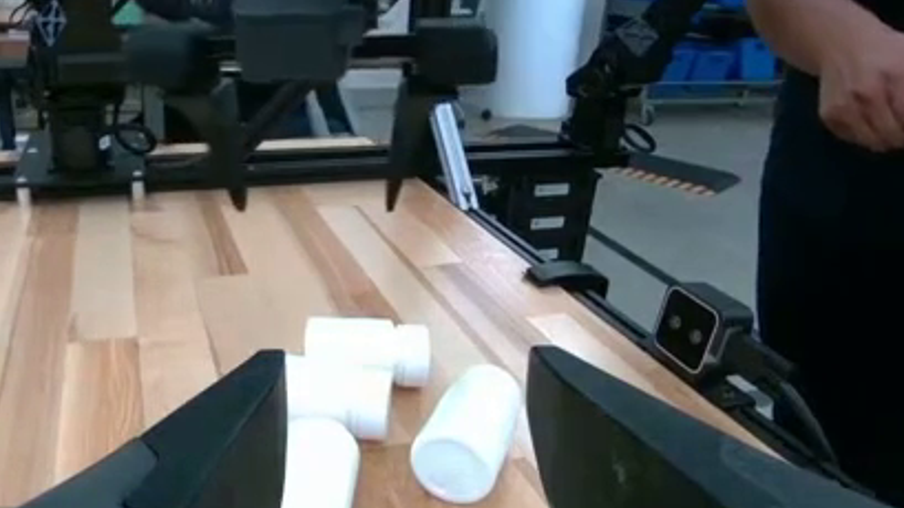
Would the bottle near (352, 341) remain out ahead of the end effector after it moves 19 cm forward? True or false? true
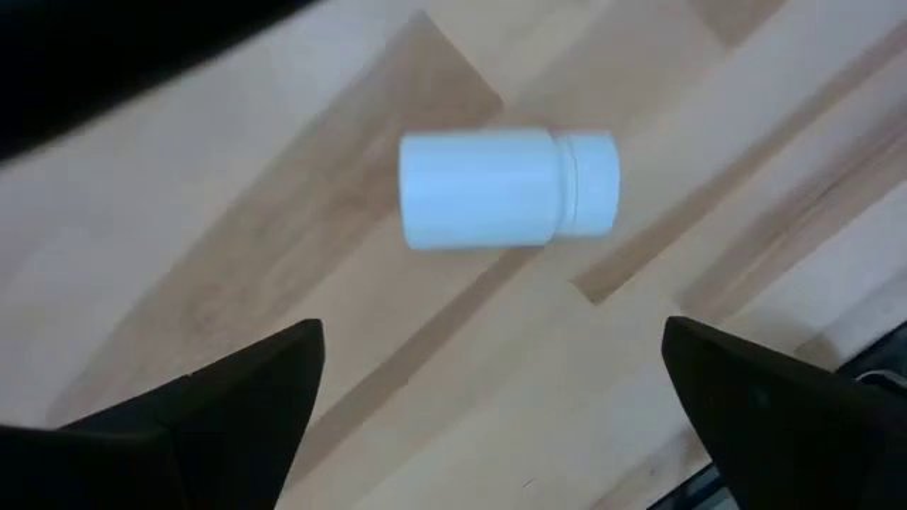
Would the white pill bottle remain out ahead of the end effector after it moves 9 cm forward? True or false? false
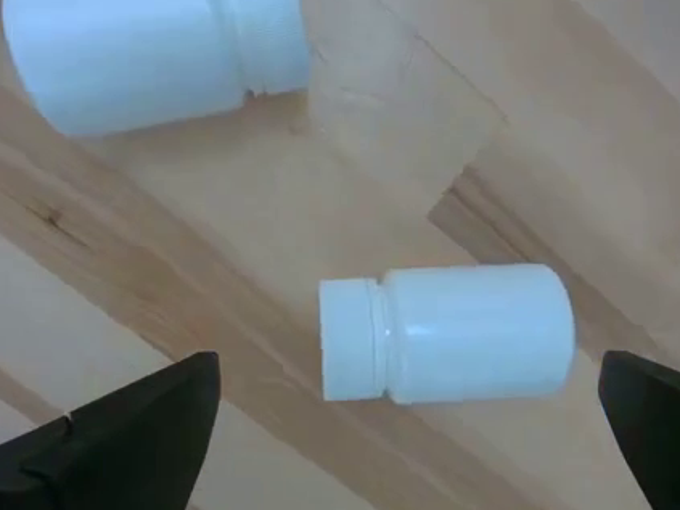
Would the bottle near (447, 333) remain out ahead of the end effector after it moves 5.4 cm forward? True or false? false
